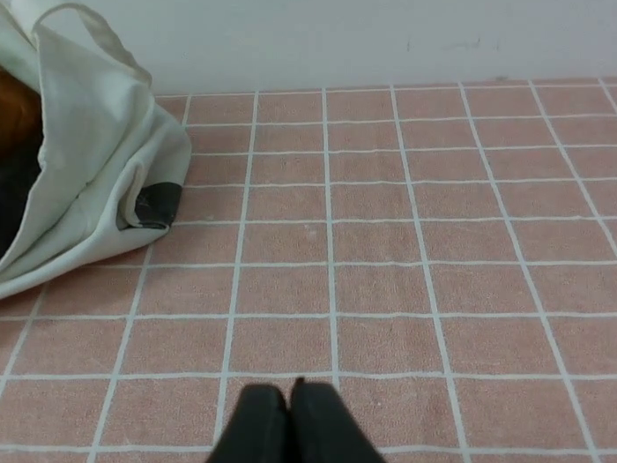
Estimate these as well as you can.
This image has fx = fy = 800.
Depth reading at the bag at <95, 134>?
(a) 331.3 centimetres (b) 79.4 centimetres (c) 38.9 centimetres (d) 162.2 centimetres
(c)
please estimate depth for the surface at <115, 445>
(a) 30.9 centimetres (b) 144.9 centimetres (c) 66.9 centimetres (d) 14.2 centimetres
(a)
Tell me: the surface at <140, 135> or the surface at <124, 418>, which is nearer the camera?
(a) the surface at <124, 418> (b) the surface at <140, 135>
(a)
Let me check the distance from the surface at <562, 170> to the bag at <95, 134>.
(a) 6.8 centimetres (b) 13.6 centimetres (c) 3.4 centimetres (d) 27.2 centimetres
(d)
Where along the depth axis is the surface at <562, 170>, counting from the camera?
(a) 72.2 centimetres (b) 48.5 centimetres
(b)
